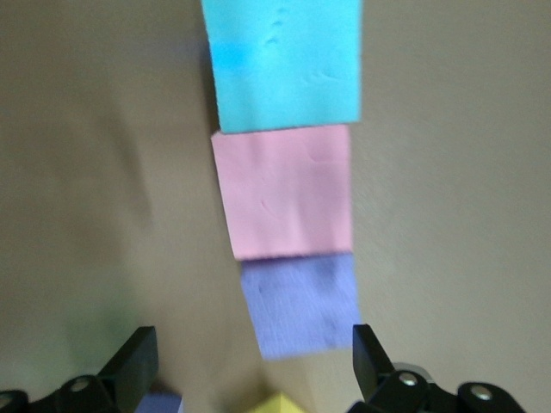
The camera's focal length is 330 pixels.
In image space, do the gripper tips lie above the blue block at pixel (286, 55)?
no
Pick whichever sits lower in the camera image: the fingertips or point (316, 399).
point (316, 399)
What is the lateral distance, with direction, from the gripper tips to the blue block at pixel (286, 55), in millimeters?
14 mm to the right
